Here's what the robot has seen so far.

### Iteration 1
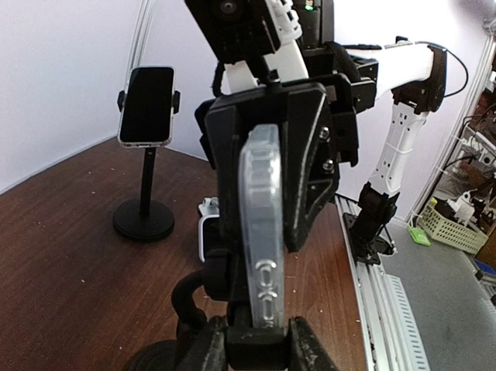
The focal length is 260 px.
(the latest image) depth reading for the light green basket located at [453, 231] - 69 centimeters.

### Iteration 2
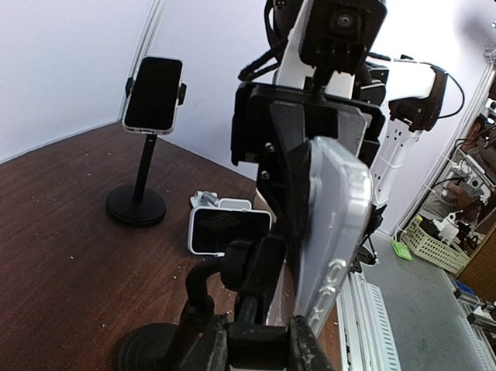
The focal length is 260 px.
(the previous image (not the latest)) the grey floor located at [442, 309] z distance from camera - 43 centimeters.
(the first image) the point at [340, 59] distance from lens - 21 centimeters.
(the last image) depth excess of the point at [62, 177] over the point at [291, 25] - 24 centimeters.
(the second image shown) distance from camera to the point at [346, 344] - 35 centimeters.
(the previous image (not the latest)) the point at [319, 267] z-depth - 47 centimeters.
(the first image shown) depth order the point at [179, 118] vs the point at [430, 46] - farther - The point at [179, 118].
